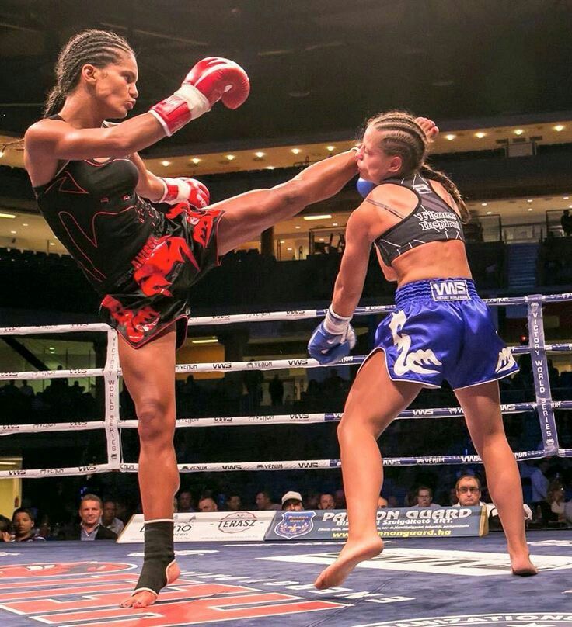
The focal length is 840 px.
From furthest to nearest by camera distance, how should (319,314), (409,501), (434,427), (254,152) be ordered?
(254,152) → (434,427) → (409,501) → (319,314)

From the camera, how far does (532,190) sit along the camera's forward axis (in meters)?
16.3

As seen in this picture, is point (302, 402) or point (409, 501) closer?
point (409, 501)

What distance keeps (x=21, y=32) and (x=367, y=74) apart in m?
5.90

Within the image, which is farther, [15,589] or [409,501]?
[409,501]

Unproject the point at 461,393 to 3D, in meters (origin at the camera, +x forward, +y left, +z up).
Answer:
(2.06, -0.43, -0.20)

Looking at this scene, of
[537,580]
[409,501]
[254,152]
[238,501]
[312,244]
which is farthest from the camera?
[254,152]

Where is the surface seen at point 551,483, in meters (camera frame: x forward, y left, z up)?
(7.03, -2.22, -1.43)

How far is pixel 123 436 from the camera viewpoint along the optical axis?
35.9 ft

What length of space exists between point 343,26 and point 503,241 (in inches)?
173

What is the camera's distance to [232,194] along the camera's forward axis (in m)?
17.0

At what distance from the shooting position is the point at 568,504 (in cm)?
620

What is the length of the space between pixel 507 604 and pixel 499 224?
12710mm

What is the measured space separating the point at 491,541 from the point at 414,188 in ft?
4.96

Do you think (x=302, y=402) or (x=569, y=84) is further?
(x=569, y=84)

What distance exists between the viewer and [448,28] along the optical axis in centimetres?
1338

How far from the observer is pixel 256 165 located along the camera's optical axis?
18609mm

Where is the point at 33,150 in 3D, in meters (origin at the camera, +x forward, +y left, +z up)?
(1.80, 0.54, 0.35)

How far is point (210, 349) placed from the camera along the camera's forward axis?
63.0ft

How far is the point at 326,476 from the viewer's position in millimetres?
9812

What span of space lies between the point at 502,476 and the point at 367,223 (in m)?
0.70

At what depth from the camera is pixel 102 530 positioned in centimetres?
463

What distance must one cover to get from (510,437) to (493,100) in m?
8.08
